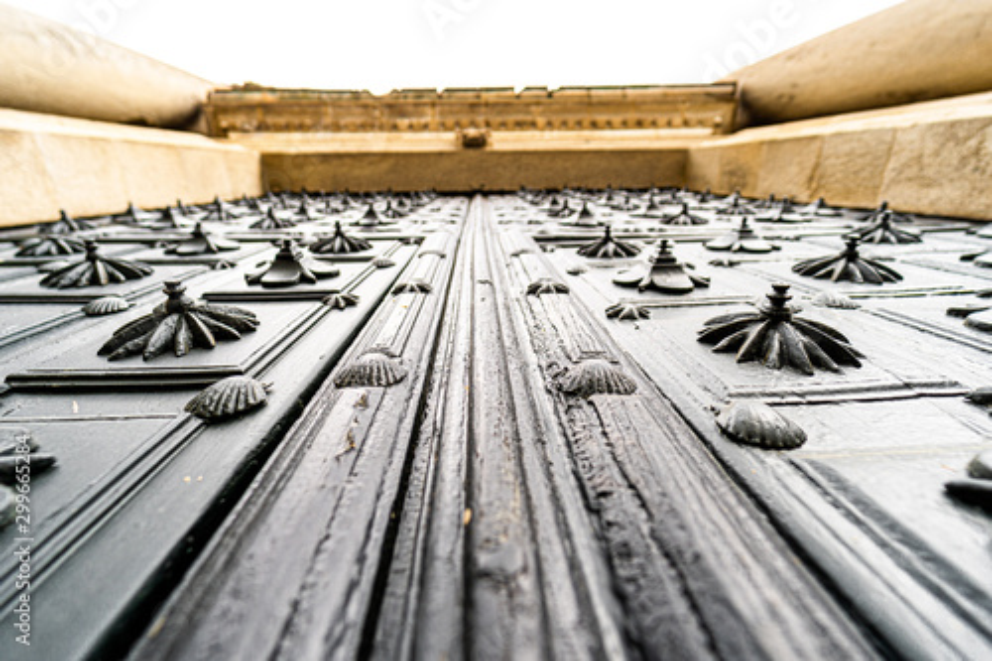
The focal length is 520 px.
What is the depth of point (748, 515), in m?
0.270
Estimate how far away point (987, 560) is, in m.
0.243
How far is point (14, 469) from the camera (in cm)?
28.7
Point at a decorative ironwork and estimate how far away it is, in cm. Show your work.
Location: (780, 338)
Edge pixels: (705, 322), (862, 356)
Span in the image = sqrt((862 - 705)**2 + (356 - 322)**2) = 161 px
Real span ~ 13.0 cm
Depth = focal length * real span / span in the image = 520 * 13.0 / 161 = 42.0 cm
